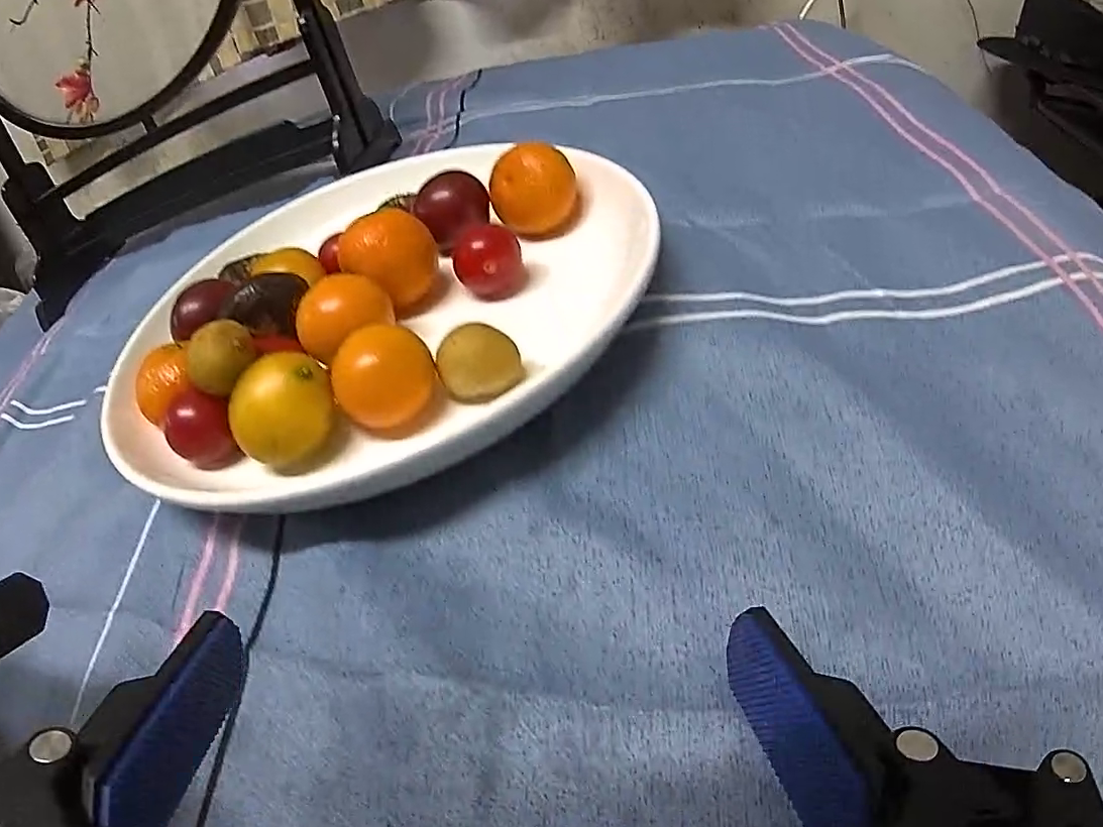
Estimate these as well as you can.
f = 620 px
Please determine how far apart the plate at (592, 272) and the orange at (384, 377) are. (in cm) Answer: roughly 10.0 cm
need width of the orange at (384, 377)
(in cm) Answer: roughly 3.5 cm
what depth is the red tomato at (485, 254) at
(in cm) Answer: roughly 24.6 cm
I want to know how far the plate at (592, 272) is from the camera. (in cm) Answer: roughly 24.3 cm
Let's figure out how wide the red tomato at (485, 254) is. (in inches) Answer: roughly 1.1 in
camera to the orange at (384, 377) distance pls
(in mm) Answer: roughly 198 mm
